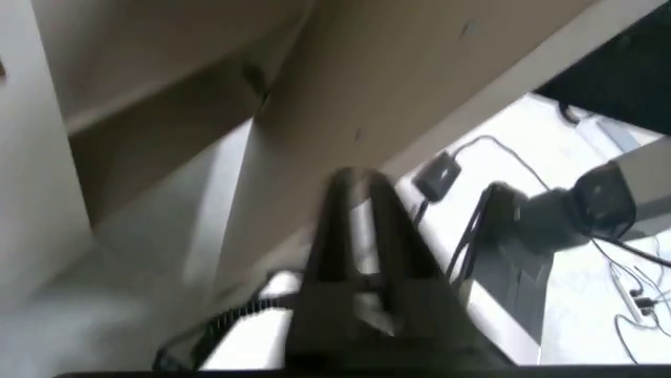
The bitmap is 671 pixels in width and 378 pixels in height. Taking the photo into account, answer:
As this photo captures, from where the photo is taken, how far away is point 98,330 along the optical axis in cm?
57.0

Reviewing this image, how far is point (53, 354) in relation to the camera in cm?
52.7

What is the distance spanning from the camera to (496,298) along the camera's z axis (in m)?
0.426

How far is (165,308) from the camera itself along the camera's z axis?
25.22 inches

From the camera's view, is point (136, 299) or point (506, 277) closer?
point (506, 277)

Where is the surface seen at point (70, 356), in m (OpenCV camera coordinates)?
(-0.422, 0.254, 0.537)

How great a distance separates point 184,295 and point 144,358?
0.399 feet

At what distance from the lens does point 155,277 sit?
648 millimetres

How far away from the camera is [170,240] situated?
2.247 feet

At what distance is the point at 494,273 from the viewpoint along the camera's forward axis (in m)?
0.443

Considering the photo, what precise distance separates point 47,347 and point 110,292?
0.109 m

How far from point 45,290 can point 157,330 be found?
0.187 m

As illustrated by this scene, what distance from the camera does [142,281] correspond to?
2.076 feet

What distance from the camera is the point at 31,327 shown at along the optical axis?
523 millimetres

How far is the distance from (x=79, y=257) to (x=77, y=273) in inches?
1.04

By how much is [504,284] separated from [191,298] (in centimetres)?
56.0

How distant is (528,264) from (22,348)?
75.4 cm

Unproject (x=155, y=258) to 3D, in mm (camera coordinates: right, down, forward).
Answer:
(-349, 121, 659)

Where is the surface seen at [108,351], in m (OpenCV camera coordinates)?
(-0.382, 0.260, 0.568)
